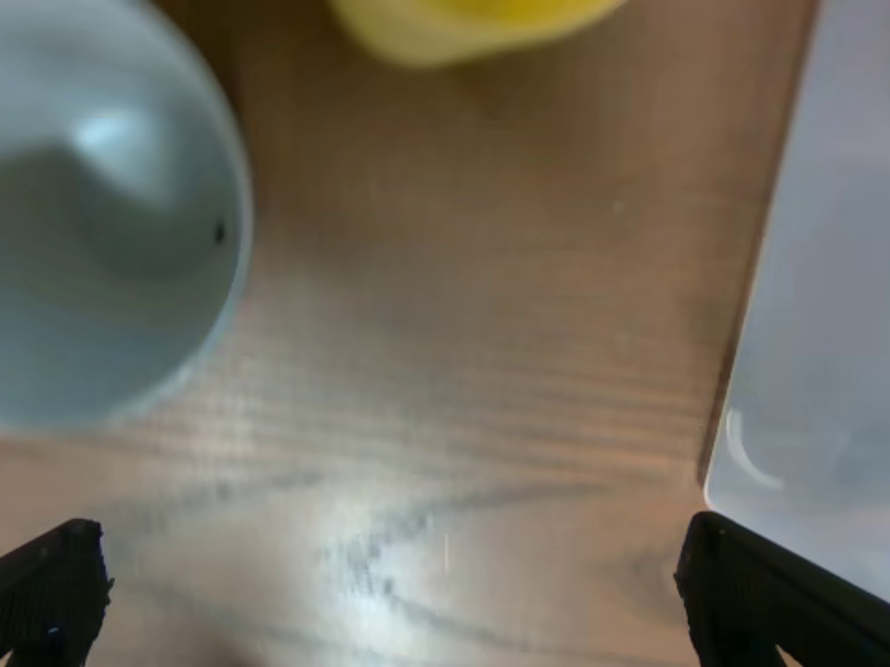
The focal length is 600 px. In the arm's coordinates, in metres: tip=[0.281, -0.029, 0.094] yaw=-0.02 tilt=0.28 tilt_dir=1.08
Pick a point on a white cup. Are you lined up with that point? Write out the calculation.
White cup: pixel (19, 202)
Spot straight below the gripper: (335, 372)
Gap right in the image ≈ -0.084 m
Gap up in the image ≈ 0.054 m
Image right, in the arm's axes = (cos(yaw), sin(yaw)) = (cos(-0.02), sin(-0.02)) = (1.000, -0.020)
Image up, in the arm's axes = (-sin(yaw), cos(yaw)) = (0.020, 1.000)
Move = gap right * image right + gap up * image up = -0.084 * (1.000, -0.020) + 0.054 * (0.020, 1.000) = (-0.083, 0.056) m
Target = tip + move = (0.281, -0.029) + (-0.083, 0.056) = (0.198, 0.027) m
Distance to move = sqrt((-0.083)^2 + 0.056^2) = 0.100 m
Lined up (within 0.02 m)? 0.100 >= 0.02, so no
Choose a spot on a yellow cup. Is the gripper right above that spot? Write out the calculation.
Yellow cup: pixel (423, 34)
Spot straight below the gripper: (335, 372)
Gap right in the image ≈ 0.027 m
Gap up in the image ≈ 0.104 m
Image right, in the arm's axes = (cos(yaw), sin(yaw)) = (cos(-0.02), sin(-0.02)) = (1.000, -0.020)
Image up, in the arm's axes = (-sin(yaw), cos(yaw)) = (0.020, 1.000)
Move = gap right * image right + gap up * image up = 0.027 * (1.000, -0.020) + 0.104 * (0.020, 1.000) = (0.029, 0.103) m
Target = tip + move = (0.281, -0.029) + (0.029, 0.103) = (0.310, 0.074) m
Distance to move = sqrt(0.029^2 + 0.103^2) = 0.107 m
Lined up (within 0.02 m)? 0.107 >= 0.02, so no
